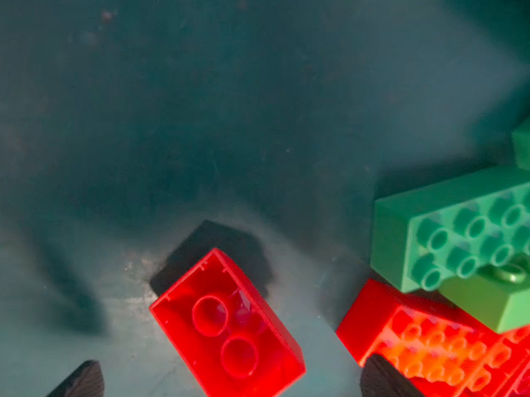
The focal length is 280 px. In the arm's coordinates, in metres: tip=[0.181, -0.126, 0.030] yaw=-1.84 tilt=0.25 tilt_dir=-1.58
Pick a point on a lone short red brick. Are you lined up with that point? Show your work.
Lone short red brick: at (227, 338)
Where the gripper would land: (226, 364)
Error right in the image ≈ 0.001 m
Error up in the image ≈ 0.008 m
Image right, in the arm's axes = (cos(yaw), sin(yaw)) = (cos(-1.84), sin(-1.84)) = (-0.266, -0.964)
Image up, in the arm's axes = (-sin(yaw), cos(yaw)) = (0.964, -0.266)
Move = error right × image right + error up × image up = 0.001 × (-0.266, -0.964) + 0.008 × (0.964, -0.266) = (0.007, -0.003) m
Goal = tip + move = (0.181, -0.126) + (0.007, -0.003) = (0.188, -0.129) m
Distance to move = √(0.007² + (-0.003)²) = 0.008 m
Lined up (within 0.02 m)? 0.008 < 0.02, so yes
